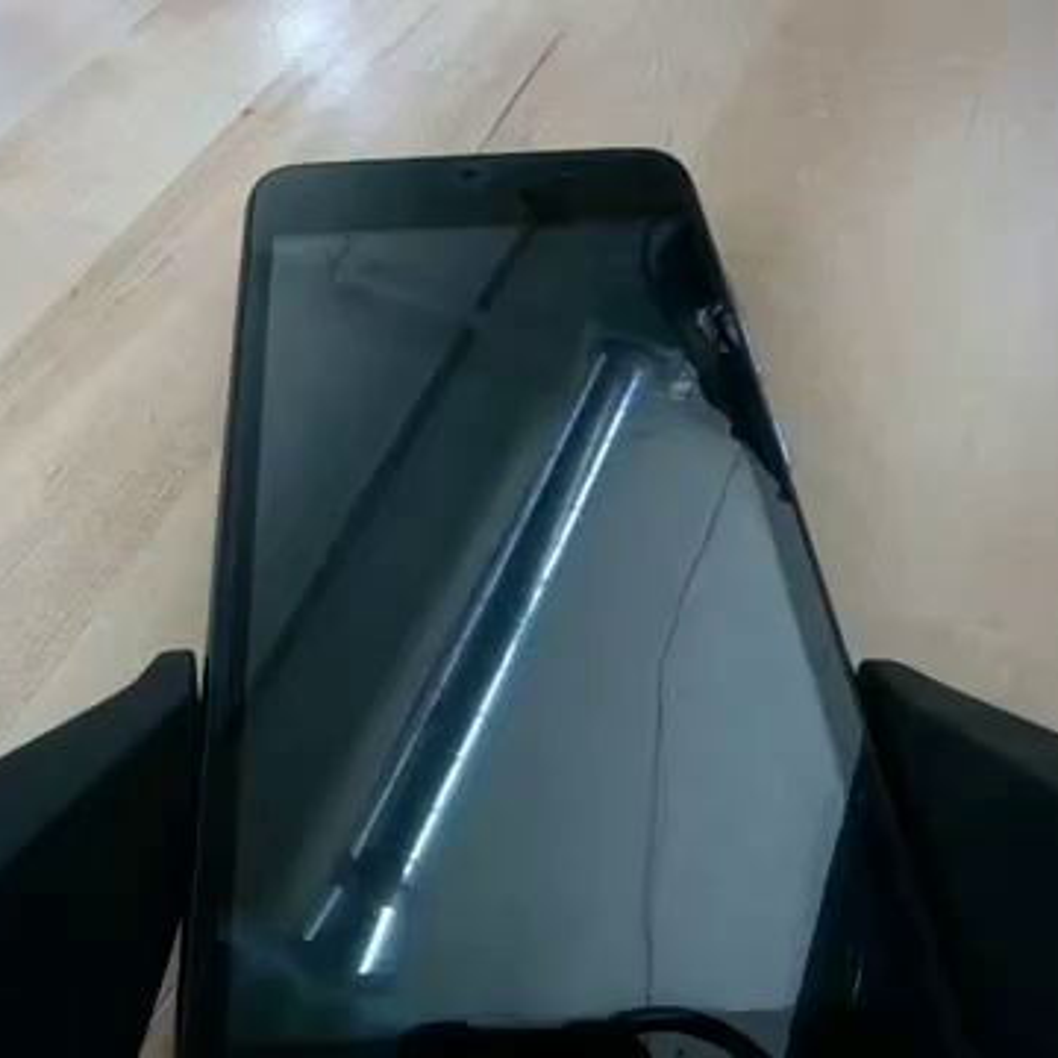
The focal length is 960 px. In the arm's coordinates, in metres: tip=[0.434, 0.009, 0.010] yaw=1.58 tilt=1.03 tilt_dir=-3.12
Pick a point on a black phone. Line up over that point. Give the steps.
Black phone: pixel (515, 589)
Going straight down, the gripper lands at: (540, 705)
Error right in the picture ≈ -0.003 m
Error up in the picture ≈ 0.003 m
Picture right, in the arm's axes = (cos(yaw), sin(yaw)) = (cos(1.58), sin(1.58)) = (-0.009, 1.000)
Picture up, in the arm's axes = (-sin(yaw), cos(yaw)) = (-1.000, -0.009)
Move = error right * picture right + error up * picture up = -0.003 * (-0.009, 1.000) + 0.003 * (-1.000, -0.009) = (-0.003, -0.003) m
Goal = tip + move = (0.434, 0.009) + (-0.003, -0.003) = (0.431, 0.006) m
Distance to move = sqrt((-0.003)^2 + (-0.003)^2) = 0.004 m
Lined up already (within 0.02 m)? 0.004 < 0.02, so yes
